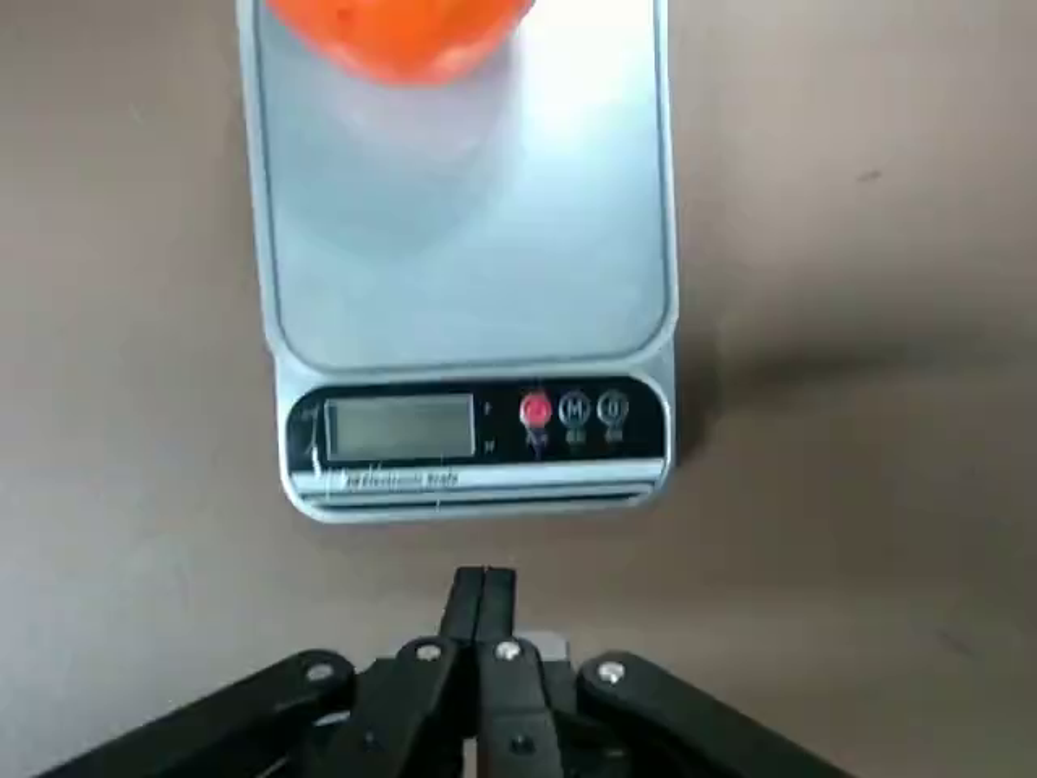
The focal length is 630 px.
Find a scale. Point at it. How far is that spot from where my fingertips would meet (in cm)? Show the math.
Where the fingertips would meet: pixel (488, 602), depth ≈ 15.6 cm
Scale: pixel (465, 239), depth ≈ 22.1 cm
Forward = object depth - fingertip depth = 22.1 - 15.6 = 6.5 cm
Right of the fingertips ≈ -1.1 cm
Down from the fingertips ≈ -10.6 cm
Distance = sqrt(forward^2 + right^2 + down^2) = sqrt(6.5^2 + (-1.1)^2 + (-10.6)^2) = 12.5 cm
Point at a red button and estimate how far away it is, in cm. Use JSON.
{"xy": [535, 412], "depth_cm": 24.1}
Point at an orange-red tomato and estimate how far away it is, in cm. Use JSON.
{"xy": [397, 41], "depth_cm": 16.6}
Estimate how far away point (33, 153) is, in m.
0.241
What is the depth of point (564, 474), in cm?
24.3
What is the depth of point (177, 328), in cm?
24.9
